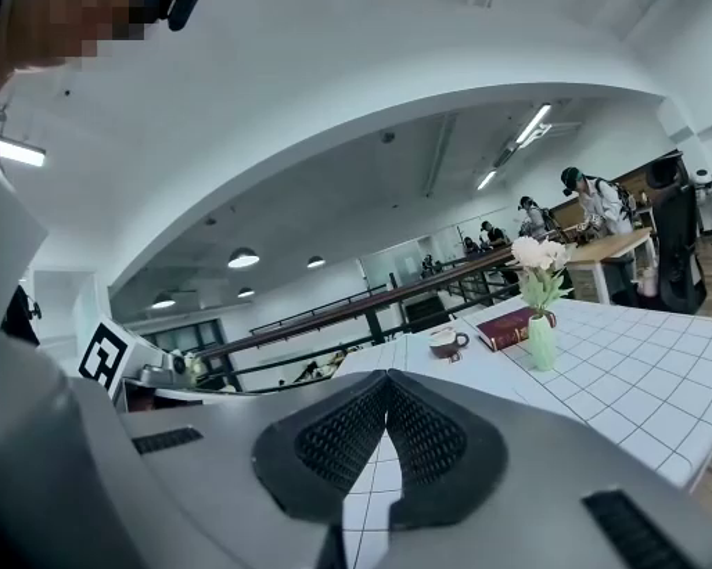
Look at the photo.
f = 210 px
Operator: The point at <500, 98> from the point at <355, 236>, distance (centimetres)?
Robot: 387 cm
Operator: Distance from the point at <226, 359> to the vase at <542, 341> (centimetres)?
Robot: 192 cm
Operator: Which is the more distant of the point at <367, 364> and the vase at <542, 341>?
Robot: the point at <367, 364>
Operator: closer one? the point at <226, 359> / the point at <387, 230>
Robot: the point at <226, 359>
Operator: which is nearer, the point at <500, 98> or the point at <403, 237>
Robot: the point at <500, 98>
Operator: Give me the direct distance from the point at <387, 230> to the point at <403, 237>. (in centimetres)
Robot: 42 cm
Operator: The point at <355, 236> — depth (centimetres)?
Robot: 472 cm
Operator: At what distance from the camera does the point at <322, 283> appear (centimetres)?
Robot: 489 cm
